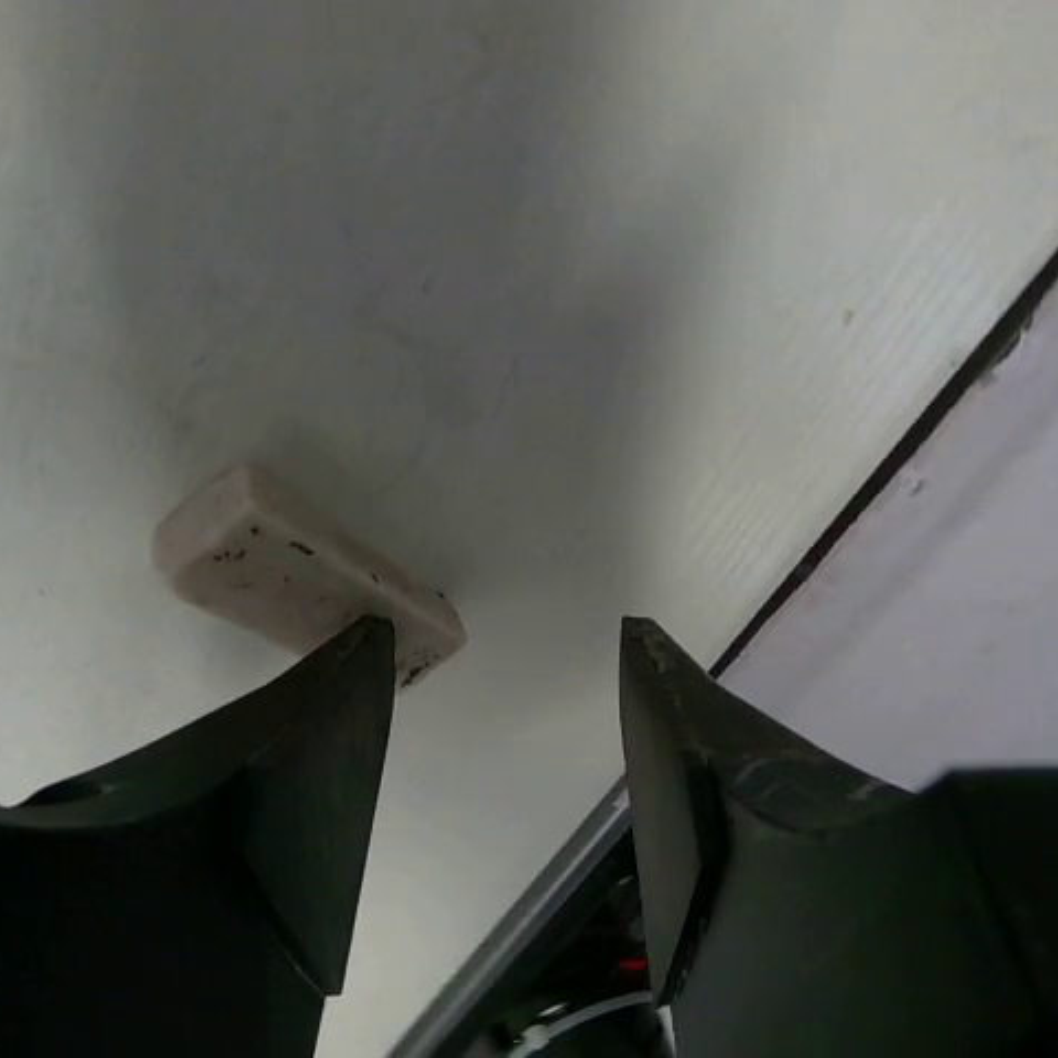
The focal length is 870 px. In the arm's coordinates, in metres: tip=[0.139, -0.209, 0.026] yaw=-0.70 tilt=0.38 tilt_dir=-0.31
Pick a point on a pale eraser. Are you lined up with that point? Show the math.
Pale eraser: pixel (247, 552)
Going straight down, the gripper lands at: (471, 566)
Offset right in the picture ~ -0.036 m
Offset up in the picture ~ 0.023 m
Picture right, in the arm's axes = (cos(yaw), sin(yaw)) = (cos(-0.70), sin(-0.70)) = (0.765, -0.644)
Picture up, in the arm's axes = (-sin(yaw), cos(yaw)) = (0.644, 0.765)
Move = offset right * picture right + offset up * picture up = -0.036 * (0.765, -0.644) + 0.023 * (0.644, 0.765) = (-0.013, 0.041) m
New position = tip + move = (0.139, -0.209) + (-0.013, 0.041) = (0.126, -0.168) m
Distance to move = sqrt((-0.013)**2 + 0.041**2) = 0.043 m
Lined up (within 0.02 m)? 0.043 >= 0.02, so no
